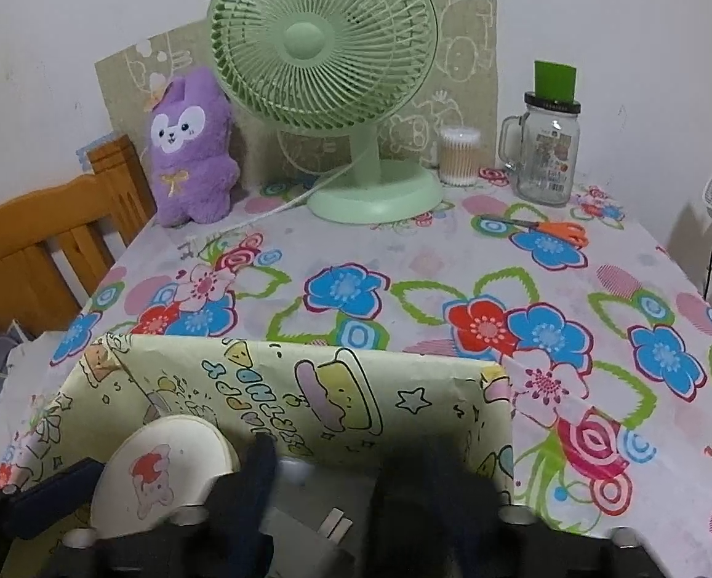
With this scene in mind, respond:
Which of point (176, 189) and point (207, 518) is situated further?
point (176, 189)

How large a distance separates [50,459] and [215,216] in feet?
1.325

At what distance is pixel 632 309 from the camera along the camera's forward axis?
27.7cm

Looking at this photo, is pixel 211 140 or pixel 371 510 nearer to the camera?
pixel 371 510

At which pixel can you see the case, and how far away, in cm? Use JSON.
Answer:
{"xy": [164, 479], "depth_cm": 11.5}

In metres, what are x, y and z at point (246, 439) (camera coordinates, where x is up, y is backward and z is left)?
(-0.077, -0.179, 0.057)

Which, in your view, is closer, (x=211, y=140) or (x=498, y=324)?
(x=498, y=324)

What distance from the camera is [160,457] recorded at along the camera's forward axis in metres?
0.124

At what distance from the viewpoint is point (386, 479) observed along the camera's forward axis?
6.29 inches

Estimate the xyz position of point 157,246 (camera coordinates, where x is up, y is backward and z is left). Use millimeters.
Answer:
(65, -454, 262)

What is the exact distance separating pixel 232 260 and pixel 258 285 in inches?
2.55

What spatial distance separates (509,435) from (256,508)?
79 millimetres

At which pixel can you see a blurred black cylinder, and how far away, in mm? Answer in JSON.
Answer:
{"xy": [404, 516], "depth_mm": 137}

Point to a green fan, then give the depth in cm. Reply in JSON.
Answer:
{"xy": [324, 49], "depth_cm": 27.3}

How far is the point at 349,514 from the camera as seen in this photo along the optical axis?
0.542 ft

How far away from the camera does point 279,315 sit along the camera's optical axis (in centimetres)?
30.9

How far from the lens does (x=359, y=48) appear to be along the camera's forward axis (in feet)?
0.900

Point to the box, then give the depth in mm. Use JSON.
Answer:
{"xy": [324, 369], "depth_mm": 141}

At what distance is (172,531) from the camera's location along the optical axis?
63mm

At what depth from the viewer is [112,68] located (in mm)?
426

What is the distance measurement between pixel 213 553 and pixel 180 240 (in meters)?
0.458
